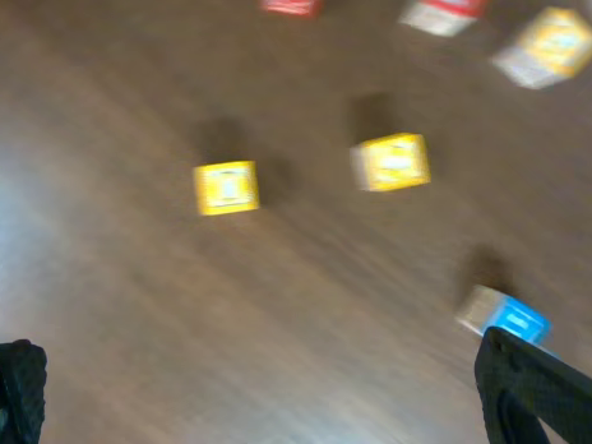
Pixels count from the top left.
1. Which should be considered farther from the gripper's fingertips, the wooden cube located at (558,44) or the plain-faced cube located at (493,309)?
wooden cube
2. the move from the yellow-faced cube located at (226,180) to the wooden cube located at (558,44) in camera left/right, up/down, forward/back? I need it in centimetres. Roughly is fine. Positive means right and up and forward.
[20, 8, -1]
